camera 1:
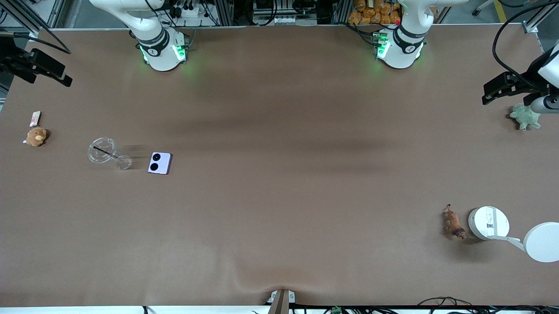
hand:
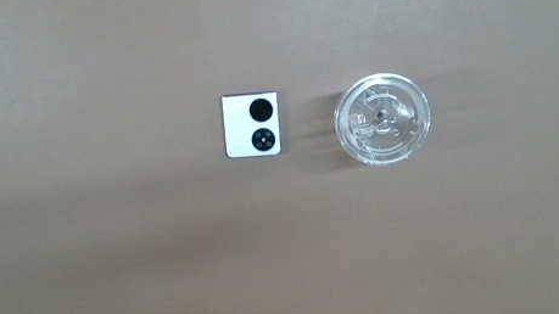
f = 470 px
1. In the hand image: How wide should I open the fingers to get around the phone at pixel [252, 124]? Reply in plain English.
The phone at pixel [252, 124] has a width of 7.7 cm.
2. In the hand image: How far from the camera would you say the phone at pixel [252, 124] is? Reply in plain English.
Looking through the camera, the phone at pixel [252, 124] is about 64.5 cm away.
